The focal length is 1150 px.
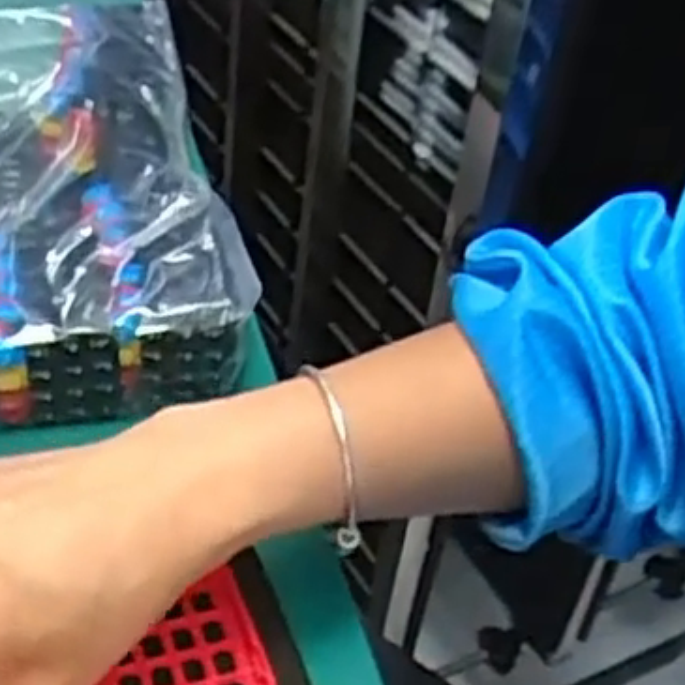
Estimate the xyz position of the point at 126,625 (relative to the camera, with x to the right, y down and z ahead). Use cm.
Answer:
(-6.4, 8.4, 33.4)

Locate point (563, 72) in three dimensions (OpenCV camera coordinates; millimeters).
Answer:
(118, -146, 646)

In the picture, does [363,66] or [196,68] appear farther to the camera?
[196,68]

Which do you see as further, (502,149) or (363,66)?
(363,66)

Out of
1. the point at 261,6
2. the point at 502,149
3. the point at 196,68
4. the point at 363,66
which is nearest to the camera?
the point at 502,149

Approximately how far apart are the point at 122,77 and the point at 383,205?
0.222m

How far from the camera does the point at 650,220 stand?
0.462 m

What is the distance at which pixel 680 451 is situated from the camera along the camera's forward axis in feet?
1.416

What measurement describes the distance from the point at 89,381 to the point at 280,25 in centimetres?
43.1

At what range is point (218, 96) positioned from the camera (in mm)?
958

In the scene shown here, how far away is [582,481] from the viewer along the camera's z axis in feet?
1.413

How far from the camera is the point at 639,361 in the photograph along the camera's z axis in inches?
16.87

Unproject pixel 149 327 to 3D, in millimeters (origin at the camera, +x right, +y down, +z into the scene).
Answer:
(-81, -6, 473)

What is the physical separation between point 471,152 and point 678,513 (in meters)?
0.285

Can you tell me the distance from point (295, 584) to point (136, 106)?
0.897 ft

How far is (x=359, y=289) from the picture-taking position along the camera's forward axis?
0.833m

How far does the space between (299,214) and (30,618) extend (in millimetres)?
608

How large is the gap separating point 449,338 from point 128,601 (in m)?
0.167

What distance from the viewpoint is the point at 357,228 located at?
0.816 meters

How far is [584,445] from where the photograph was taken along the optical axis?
426 mm

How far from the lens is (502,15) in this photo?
0.606 metres

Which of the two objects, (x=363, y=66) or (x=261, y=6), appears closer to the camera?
(x=363, y=66)

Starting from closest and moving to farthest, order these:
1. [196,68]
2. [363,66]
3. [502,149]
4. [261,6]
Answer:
[502,149] < [363,66] < [261,6] < [196,68]
